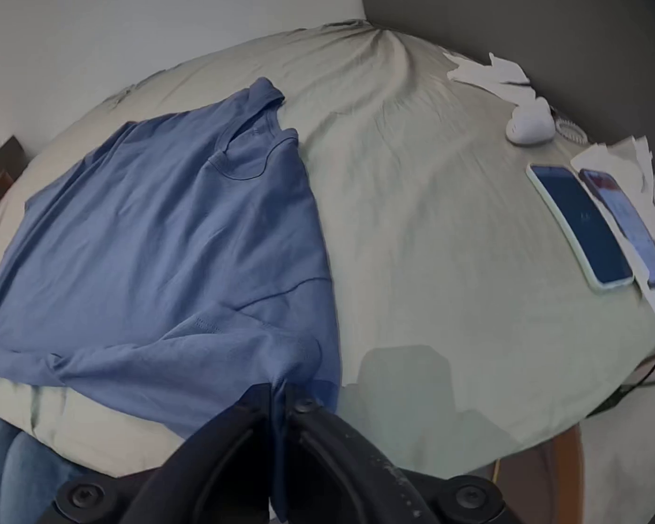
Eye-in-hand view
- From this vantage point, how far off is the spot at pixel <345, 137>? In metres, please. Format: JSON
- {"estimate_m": 0.27}
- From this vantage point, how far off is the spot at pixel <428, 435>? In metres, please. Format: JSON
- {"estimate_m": 0.12}
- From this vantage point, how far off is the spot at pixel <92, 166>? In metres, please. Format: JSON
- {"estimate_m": 0.33}
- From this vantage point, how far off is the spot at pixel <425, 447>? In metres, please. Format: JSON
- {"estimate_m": 0.11}
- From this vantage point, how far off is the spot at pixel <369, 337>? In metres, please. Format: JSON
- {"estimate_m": 0.15}
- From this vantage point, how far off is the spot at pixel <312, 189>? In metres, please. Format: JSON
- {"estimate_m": 0.23}
